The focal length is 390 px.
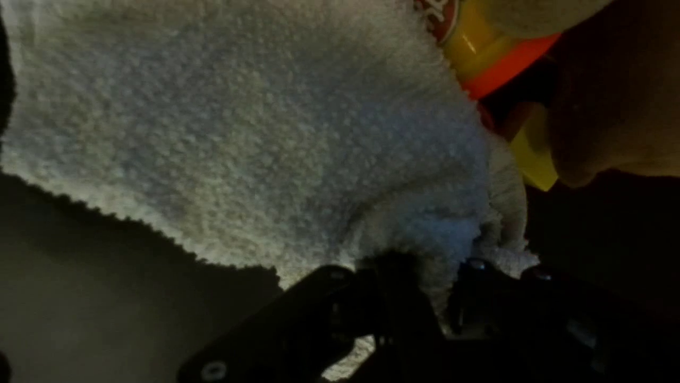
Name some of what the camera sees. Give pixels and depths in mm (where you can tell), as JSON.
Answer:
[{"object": "yellow tub", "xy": [470, 42], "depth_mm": 134}, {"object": "yellow block", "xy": [534, 151]}, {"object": "white terry cloth", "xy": [255, 133], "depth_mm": 123}]

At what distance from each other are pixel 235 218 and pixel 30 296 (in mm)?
104

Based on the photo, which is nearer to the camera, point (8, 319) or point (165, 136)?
point (165, 136)

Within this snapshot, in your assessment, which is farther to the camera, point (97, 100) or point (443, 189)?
point (443, 189)

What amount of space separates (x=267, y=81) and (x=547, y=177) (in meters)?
0.131

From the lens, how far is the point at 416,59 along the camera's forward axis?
0.446 ft

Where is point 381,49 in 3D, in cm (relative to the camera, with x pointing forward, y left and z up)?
(13.3, -1.3, 4.9)

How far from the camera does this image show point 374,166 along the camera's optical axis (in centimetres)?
12.8

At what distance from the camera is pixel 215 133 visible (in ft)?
0.396

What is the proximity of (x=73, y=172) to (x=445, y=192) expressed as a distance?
0.114m

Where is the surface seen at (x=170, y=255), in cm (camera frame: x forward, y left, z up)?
(16.7, 7.3, -2.7)

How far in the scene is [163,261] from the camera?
16.7 centimetres

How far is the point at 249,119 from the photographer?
0.402 feet

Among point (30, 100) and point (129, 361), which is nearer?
point (30, 100)

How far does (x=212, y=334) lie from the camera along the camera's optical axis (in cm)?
18.2

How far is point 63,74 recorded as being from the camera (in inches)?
4.29

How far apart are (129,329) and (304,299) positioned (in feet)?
0.371

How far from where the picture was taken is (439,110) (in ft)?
0.438
